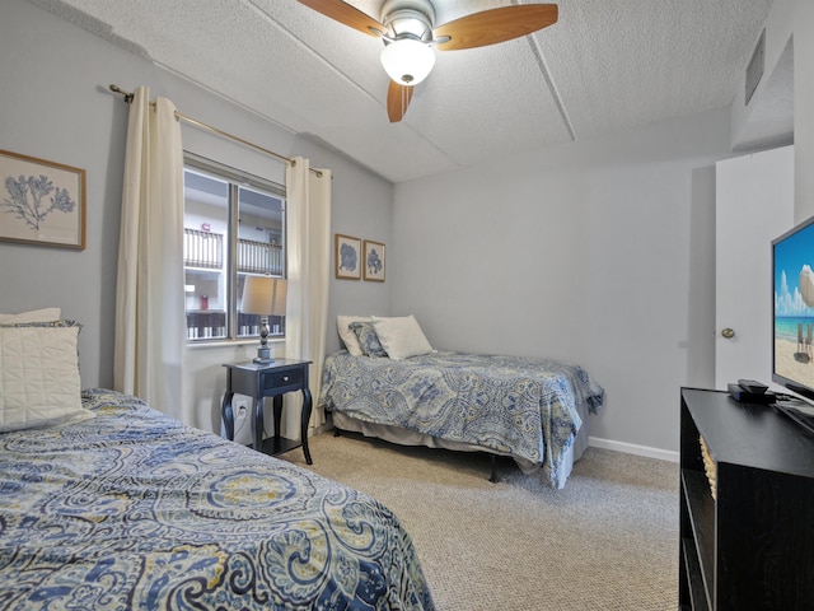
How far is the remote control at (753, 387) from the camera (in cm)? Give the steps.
Edges: (737, 383), (768, 388)
Real span across the view ≈ 10.3 cm
Apparent span = √((768 − 737)² + (388 − 383)²) = 31 px
Focal length ≈ 380 px
Depth = focal length × real span ÷ apparent span = 380 × 10.3 ÷ 31 = 126.3 cm
